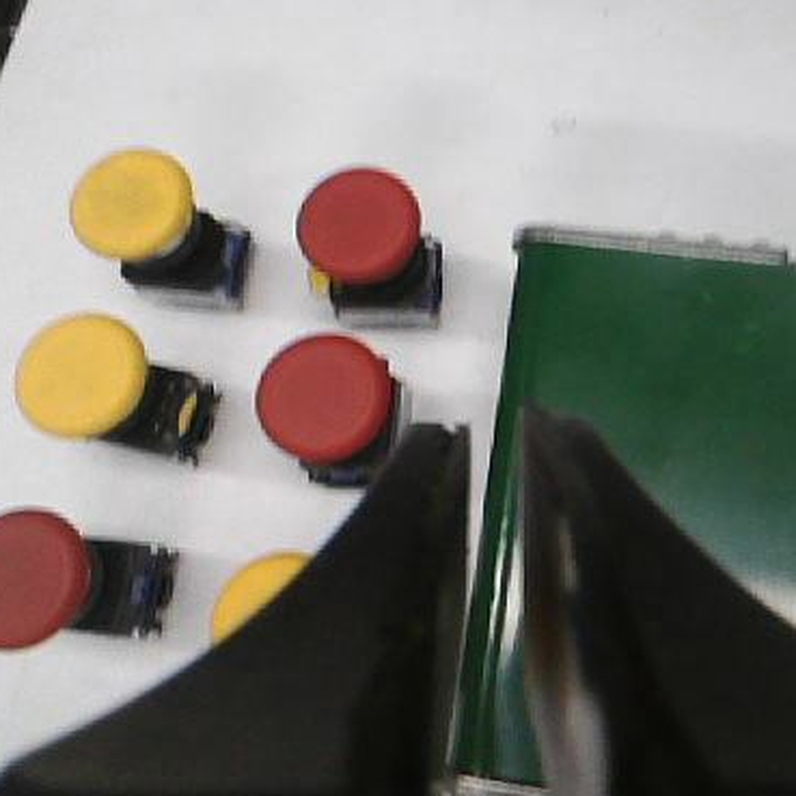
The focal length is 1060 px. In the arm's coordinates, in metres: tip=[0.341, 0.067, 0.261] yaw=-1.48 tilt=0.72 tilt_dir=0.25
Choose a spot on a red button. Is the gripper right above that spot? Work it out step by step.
Red button: pixel (22, 572)
Where the gripper would land: (565, 617)
Error right in the image ≈ -0.145 m
Error up in the image ≈ 0.007 m
Image right, in the arm's axes = (cos(yaw), sin(yaw)) = (cos(-1.48), sin(-1.48)) = (0.091, -0.996)
Image up, in the arm's axes = (-sin(yaw), cos(yaw)) = (0.996, 0.091)
Move = error right × image right + error up × image up = -0.145 × (0.091, -0.996) + 0.007 × (0.996, 0.091) = (-0.006, 0.145) m
Goal = tip + move = (0.341, 0.067) + (-0.006, 0.145) = (0.335, 0.212) m
Distance to move = √((-0.006)² + 0.145²) = 0.145 m
Lined up (within 0.02 m)? 0.145 ≥ 0.02, so no
